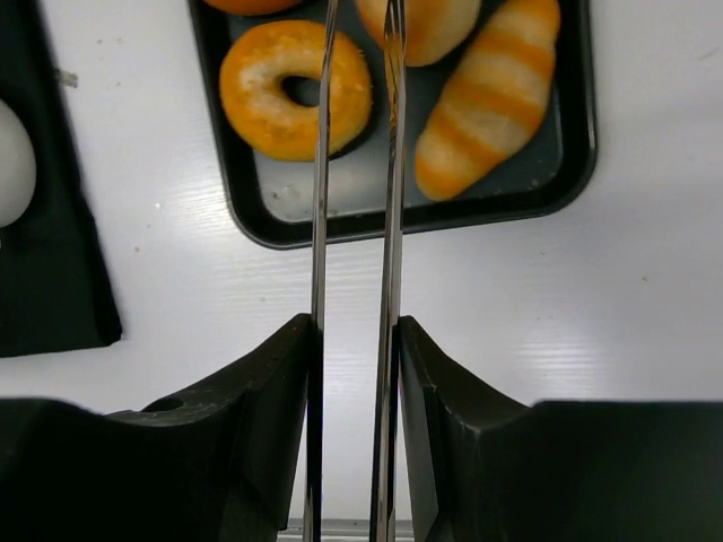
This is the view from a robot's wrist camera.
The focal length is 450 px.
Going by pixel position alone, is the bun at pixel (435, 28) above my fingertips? Yes.
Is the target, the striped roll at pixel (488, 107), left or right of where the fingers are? Right.
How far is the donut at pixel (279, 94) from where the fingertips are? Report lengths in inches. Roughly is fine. 8 inches.
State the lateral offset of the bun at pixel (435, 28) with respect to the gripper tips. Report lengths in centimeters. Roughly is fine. 4 centimeters to the right.
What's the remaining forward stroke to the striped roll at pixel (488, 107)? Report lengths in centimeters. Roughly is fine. 15 centimeters.
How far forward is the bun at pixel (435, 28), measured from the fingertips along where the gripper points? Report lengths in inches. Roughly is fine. 7 inches.
